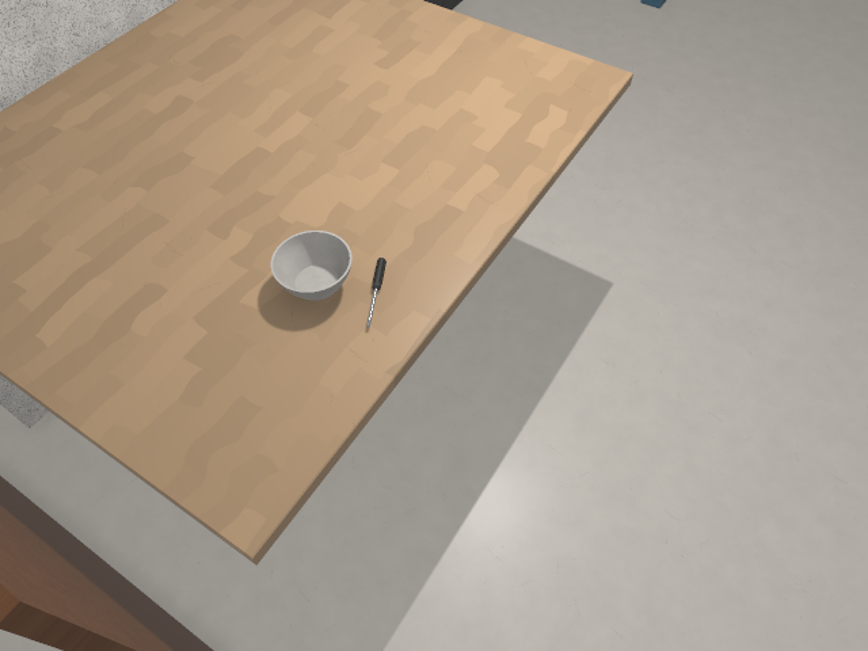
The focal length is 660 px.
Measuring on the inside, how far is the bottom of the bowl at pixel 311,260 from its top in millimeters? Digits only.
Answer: 51
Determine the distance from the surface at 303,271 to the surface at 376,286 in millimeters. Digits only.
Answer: 126
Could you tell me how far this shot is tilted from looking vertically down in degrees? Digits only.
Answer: 35
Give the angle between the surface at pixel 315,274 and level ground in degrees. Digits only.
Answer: 0
